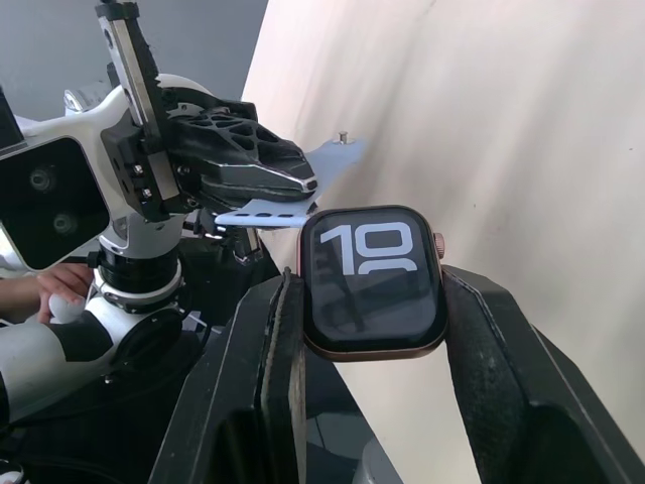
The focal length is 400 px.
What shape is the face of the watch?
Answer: It is a rectangle with rounded corners.
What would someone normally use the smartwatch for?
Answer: Telling the time
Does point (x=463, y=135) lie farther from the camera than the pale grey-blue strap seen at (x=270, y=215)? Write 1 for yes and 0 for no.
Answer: 1
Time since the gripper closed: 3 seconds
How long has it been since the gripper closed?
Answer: 3 seconds
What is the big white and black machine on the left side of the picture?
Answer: It is a robot arm with a black gripper.
